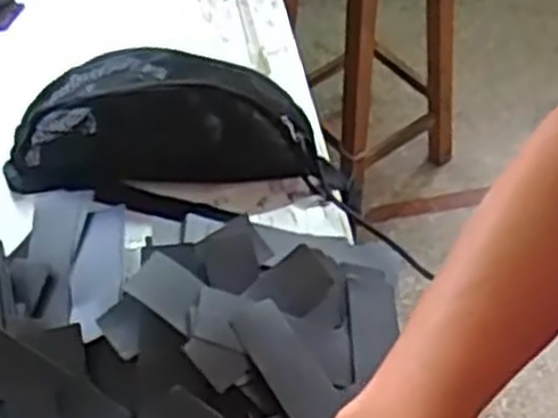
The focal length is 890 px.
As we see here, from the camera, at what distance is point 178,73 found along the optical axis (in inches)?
32.91

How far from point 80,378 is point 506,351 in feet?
1.186

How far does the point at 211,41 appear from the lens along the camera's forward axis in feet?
3.311

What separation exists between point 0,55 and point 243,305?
1.689 feet

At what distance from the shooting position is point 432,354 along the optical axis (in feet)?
1.390

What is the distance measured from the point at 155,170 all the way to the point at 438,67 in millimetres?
926

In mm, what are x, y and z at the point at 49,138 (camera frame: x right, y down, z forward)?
(-217, -66, 851)

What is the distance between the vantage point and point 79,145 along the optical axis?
0.853 m

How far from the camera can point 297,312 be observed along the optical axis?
28.64 inches

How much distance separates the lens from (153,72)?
84.4 centimetres

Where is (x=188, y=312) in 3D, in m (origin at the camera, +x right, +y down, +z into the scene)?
(-0.069, 0.079, 0.677)

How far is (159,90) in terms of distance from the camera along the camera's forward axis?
0.833 metres

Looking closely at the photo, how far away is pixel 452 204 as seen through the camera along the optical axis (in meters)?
1.886

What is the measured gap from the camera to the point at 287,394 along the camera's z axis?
68.9 centimetres

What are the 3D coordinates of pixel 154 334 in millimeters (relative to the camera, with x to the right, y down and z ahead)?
(-94, 95, 667)
